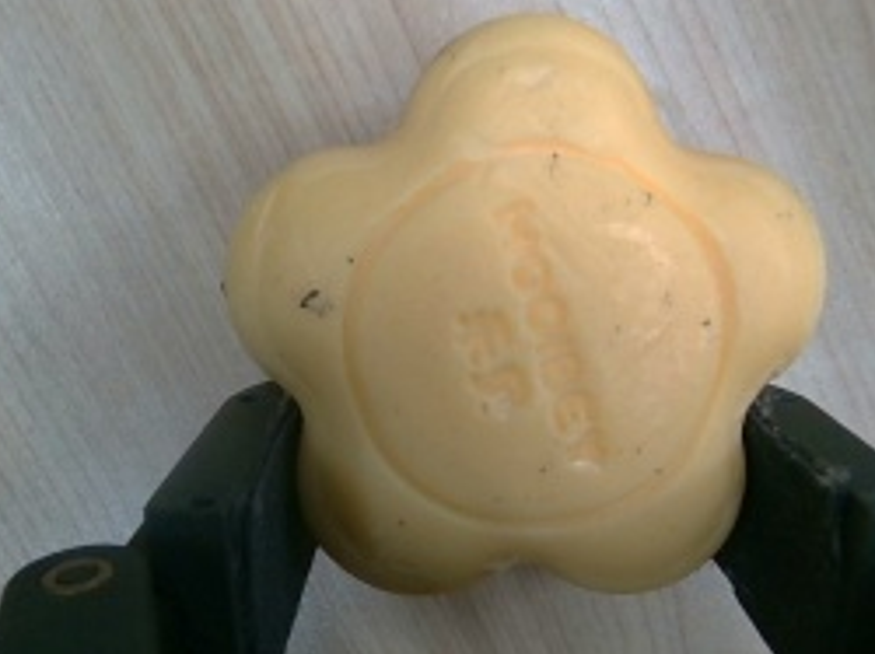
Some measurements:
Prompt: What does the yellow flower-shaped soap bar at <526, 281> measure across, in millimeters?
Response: 55mm

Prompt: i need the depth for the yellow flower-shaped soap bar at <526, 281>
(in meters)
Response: 0.066m

